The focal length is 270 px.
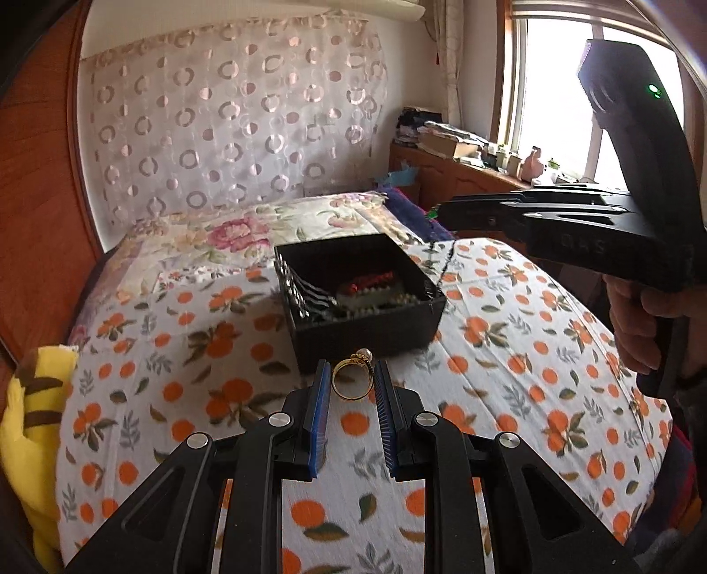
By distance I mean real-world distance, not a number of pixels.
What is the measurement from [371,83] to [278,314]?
2.171 metres

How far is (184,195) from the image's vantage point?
63.54 inches

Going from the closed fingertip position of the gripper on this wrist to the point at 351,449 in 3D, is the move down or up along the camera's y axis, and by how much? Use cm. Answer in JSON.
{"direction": "down", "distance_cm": 7.0}

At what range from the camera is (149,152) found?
1287 mm

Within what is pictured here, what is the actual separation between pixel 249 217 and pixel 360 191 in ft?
4.126

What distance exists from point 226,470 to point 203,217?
1.380 m

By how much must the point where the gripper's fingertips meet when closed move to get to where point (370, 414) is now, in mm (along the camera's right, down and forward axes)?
(13, 52, 63)

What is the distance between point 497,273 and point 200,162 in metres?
1.987

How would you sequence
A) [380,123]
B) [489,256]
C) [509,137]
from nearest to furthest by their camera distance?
[489,256]
[509,137]
[380,123]

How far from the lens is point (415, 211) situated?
49.01 inches

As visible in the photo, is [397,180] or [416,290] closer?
[416,290]

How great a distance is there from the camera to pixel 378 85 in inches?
64.43

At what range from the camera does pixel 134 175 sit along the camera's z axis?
132.7 cm

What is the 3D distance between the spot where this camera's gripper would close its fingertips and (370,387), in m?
0.088

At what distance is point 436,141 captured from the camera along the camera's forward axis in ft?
5.226

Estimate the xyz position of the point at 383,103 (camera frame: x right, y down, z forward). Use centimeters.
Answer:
(24.7, -157.9, 175.9)

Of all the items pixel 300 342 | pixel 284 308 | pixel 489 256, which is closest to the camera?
pixel 300 342

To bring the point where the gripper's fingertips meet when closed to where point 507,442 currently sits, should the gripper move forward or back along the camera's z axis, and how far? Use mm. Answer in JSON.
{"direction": "back", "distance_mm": 72}

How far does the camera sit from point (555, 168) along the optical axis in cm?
113.7

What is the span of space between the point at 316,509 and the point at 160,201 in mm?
2163

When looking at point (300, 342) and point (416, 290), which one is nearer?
point (300, 342)

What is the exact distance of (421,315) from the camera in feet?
0.710

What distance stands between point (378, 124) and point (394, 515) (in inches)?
91.96

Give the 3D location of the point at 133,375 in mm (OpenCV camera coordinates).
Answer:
(-214, 73, 194)

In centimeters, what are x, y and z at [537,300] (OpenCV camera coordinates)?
(25.8, -0.1, 31.8)

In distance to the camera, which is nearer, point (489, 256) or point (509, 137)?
point (489, 256)

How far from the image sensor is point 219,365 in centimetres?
21.9
